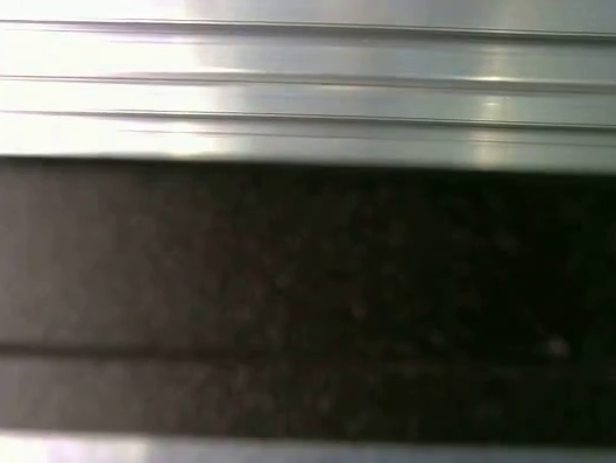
[INFO] nearer the camera, the point at (379, 109) or the point at (239, 416): The point at (239, 416)
[INFO] sensor-to-point at (614, 4) distance: 20 centimetres
[INFO] point-to-point distance the point at (366, 350)–the point at (614, 4): 18 centimetres
[INFO] the point at (529, 19) depth estimate: 20 centimetres
[INFO] the point at (366, 350) depth value: 16 centimetres
[INFO] range the point at (599, 345) to the point at (239, 416): 13 centimetres
[INFO] measured depth of the point at (360, 379): 16 centimetres
[INFO] the point at (599, 345) camera depth: 17 centimetres
